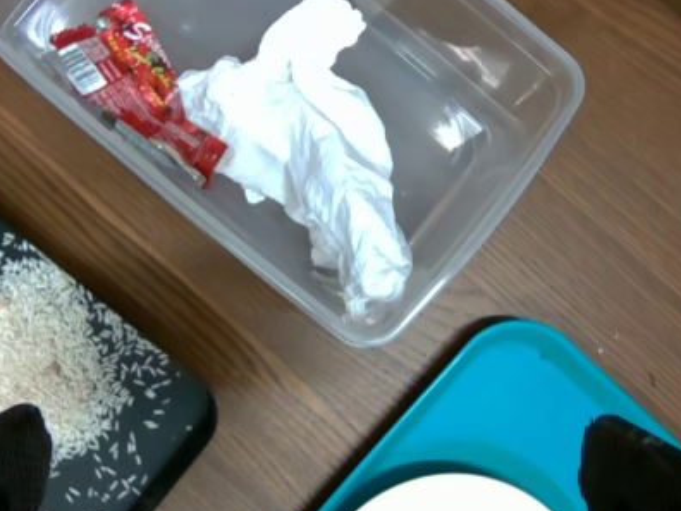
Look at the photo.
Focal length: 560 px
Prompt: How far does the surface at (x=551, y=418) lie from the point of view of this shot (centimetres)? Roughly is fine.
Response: 38

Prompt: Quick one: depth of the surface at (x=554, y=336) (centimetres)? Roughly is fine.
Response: 38

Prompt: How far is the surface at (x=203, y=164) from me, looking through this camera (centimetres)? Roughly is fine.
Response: 33

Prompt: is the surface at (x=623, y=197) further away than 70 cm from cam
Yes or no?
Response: no

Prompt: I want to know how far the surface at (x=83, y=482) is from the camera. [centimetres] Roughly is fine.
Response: 34

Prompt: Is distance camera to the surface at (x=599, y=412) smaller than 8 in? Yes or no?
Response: no

